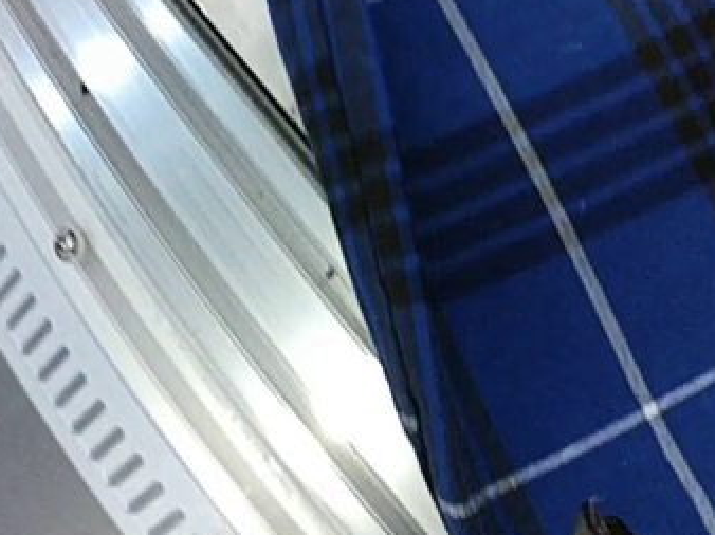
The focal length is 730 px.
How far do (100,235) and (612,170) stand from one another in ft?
0.50

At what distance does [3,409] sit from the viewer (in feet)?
0.78

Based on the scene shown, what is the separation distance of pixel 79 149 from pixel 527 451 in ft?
0.54

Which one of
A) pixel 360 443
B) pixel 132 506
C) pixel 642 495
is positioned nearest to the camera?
pixel 642 495

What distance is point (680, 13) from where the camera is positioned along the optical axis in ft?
0.53

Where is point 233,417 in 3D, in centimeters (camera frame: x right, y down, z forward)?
(-3.6, 4.4, 21.0)

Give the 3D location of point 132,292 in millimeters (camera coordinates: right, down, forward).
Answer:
(-69, 8, 218)

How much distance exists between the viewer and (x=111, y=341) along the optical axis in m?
0.22

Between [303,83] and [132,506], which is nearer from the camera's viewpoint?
[303,83]

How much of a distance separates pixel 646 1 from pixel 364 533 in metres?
0.16

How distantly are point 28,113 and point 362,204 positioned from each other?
0.13m

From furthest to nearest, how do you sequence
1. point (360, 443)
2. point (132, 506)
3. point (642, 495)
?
point (132, 506)
point (360, 443)
point (642, 495)

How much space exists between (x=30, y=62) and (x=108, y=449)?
13.3 centimetres

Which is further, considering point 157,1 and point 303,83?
point 157,1

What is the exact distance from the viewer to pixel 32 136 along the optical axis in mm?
228

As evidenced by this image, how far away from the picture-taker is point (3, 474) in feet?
0.78

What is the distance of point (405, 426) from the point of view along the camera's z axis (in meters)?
0.18

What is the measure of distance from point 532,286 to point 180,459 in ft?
0.39

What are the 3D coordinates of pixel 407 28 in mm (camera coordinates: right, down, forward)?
(13, -62, 181)

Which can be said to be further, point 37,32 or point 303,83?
point 37,32

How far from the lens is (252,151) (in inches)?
8.07

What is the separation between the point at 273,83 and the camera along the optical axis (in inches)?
7.88

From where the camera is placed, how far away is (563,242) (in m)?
0.17
